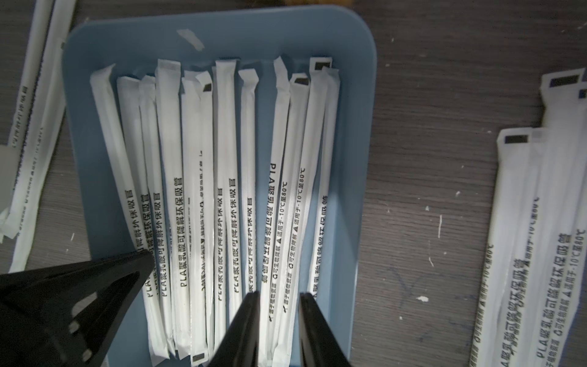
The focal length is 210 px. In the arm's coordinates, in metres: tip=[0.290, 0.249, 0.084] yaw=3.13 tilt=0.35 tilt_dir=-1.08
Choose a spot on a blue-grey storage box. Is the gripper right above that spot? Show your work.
Blue-grey storage box: at (298, 32)
Going straight down, the gripper lands at: (301, 241)
Offset right in the picture ≈ -0.001 m
Offset up in the picture ≈ 0.125 m
Picture right, in the arm's axes = (cos(yaw), sin(yaw)) = (cos(3.13), sin(3.13)) = (-1.000, 0.012)
Picture up, in the arm's axes = (-sin(yaw), cos(yaw)) = (-0.012, -1.000)
Move = offset right × picture right + offset up × picture up = -0.001 × (-1.000, 0.012) + 0.125 × (-0.012, -1.000) = (-0.001, -0.125) m
Target = tip + move = (0.290, 0.249) + (-0.001, -0.125) = (0.289, 0.124) m
Length of the move = √((-0.001)² + (-0.125)²) = 0.125 m
Lined up (within 0.02 m)? 0.125 ≥ 0.02, so no
